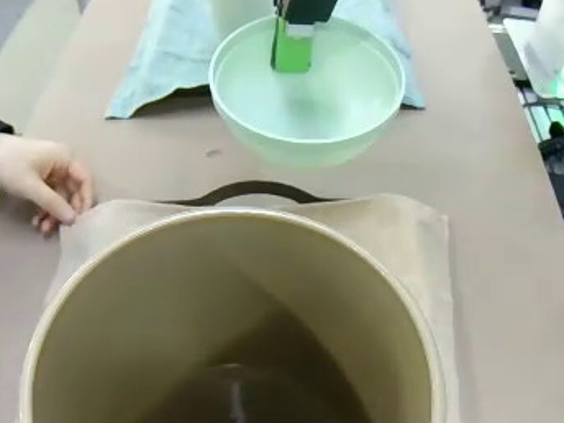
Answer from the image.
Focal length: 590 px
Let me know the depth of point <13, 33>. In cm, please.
Somewhere near 256.1 cm.
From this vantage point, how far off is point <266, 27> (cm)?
That's 37.5 cm.
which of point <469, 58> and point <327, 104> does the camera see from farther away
That's point <469, 58>.
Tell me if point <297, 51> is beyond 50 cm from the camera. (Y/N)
N.
